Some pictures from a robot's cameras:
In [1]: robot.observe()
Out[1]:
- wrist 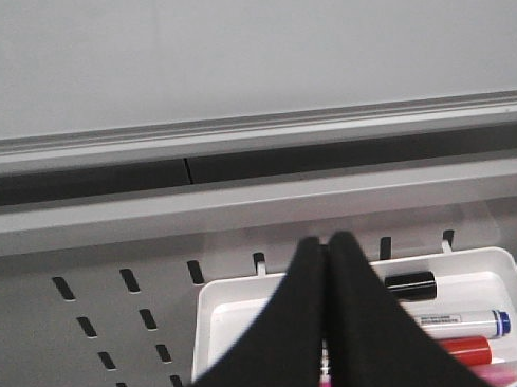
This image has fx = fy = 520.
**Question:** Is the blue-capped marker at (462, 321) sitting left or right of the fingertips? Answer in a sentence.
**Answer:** Relative to my fingers, the blue-capped marker at (462, 321) is on my right.

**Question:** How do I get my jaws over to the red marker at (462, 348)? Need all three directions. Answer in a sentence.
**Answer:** In the tool frame, the red marker at (462, 348) is offset from the fingertips by 7.7 cm to the right, 14.7 cm down and 13.4 cm forward.

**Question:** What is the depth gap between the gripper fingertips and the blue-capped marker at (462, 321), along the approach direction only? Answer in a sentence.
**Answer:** The remaining forward travel before the fingers are even with the blue-capped marker at (462, 321) is 14.9 cm.

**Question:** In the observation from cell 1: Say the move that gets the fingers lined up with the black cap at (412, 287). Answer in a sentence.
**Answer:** For the TCP to aim directly at the black cap at (412, 287), the required in-plane correction is 5.5 cm to the right and 13.8 cm down.

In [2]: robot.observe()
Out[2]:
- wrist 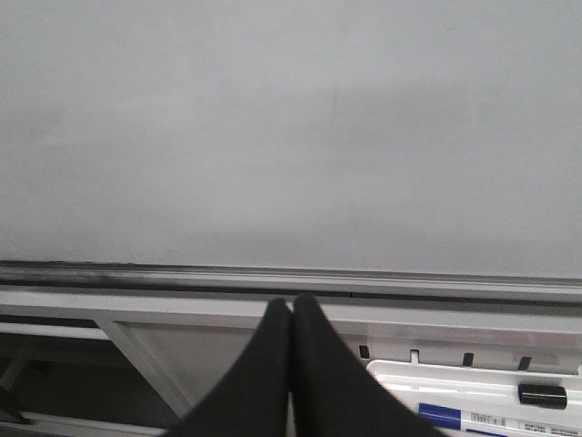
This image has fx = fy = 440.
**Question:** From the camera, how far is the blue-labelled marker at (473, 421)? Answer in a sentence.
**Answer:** The z-distance from the camera to the blue-labelled marker at (473, 421) is 33.2 cm.

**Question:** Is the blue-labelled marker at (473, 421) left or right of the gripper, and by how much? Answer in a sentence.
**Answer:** To line the gripper up with the blue-labelled marker at (473, 421), it needs to move 13.4 cm to the right.

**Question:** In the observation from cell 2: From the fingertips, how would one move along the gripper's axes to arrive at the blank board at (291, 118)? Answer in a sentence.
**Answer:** The arm brings its fingertips to the blank board at (291, 118) by translating the gripper 0.1 cm to the left, 3.7 cm up and 11.1 cm forward.

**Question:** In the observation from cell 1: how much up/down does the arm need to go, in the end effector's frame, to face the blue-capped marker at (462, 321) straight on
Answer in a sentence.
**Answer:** On the wrist cam picture, the blue-capped marker at (462, 321) is away from where the fingers aim, vertically, by 14.2 cm down.

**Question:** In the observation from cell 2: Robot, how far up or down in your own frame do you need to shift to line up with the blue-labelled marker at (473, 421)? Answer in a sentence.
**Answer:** The TCP, moving up or down in the tool frame to center on the blue-labelled marker at (473, 421), needs to go 19.2 cm down.

